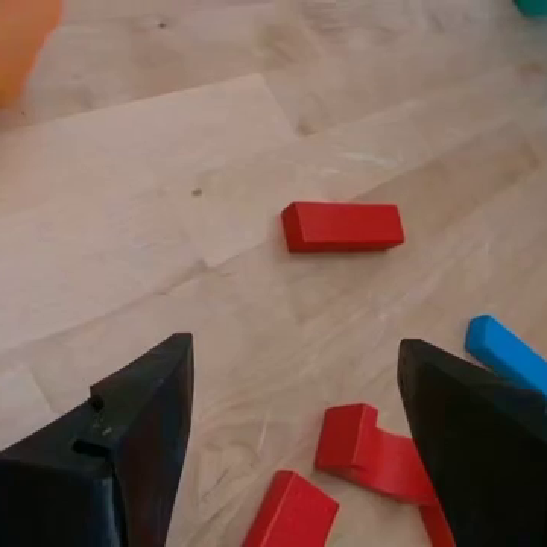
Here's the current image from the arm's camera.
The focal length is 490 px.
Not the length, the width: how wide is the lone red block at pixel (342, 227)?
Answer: I'd put it at 2.8 centimeters.
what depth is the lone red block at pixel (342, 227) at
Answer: The depth is 27.5 centimeters.
